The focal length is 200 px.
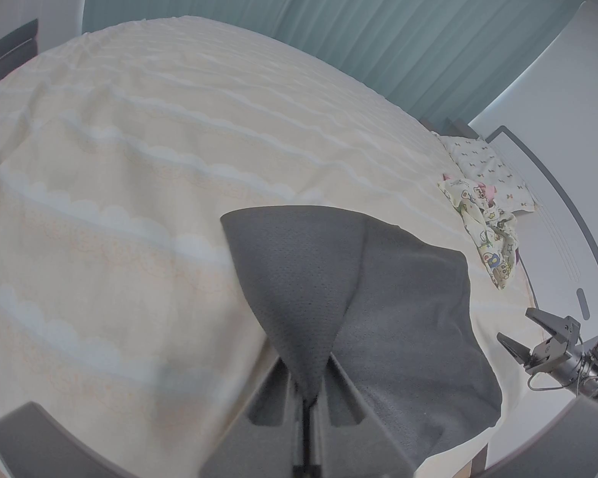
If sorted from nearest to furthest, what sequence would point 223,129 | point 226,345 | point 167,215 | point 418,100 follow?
point 226,345 → point 167,215 → point 223,129 → point 418,100

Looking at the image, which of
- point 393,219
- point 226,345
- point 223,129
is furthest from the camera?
point 393,219

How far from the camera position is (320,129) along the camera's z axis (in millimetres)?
281

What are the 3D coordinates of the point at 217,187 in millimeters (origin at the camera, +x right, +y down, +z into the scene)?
(-64, -41, 149)

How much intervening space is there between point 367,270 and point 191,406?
0.154 m

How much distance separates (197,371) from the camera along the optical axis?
0.084m

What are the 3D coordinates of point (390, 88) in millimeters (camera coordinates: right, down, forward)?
(661, -1114, 1158)

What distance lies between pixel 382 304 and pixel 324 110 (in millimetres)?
353

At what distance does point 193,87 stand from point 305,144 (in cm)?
17.3

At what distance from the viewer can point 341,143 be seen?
0.286m

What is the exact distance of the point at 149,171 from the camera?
0.129m

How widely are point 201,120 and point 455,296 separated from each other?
364mm

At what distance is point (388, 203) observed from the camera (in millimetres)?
254

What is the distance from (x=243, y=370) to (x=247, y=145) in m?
0.195

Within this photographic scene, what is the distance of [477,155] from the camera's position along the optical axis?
0.903 metres

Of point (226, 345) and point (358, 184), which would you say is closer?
point (226, 345)

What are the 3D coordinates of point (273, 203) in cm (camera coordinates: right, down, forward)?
(-2.1, -3.0, 16.4)

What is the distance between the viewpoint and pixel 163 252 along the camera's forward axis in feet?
0.354

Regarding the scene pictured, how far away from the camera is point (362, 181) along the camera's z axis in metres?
0.251

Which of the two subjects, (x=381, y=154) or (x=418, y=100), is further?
(x=418, y=100)

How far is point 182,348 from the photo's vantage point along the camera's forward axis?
87 mm

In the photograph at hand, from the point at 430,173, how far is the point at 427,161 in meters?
0.097

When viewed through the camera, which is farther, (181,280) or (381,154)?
(381,154)
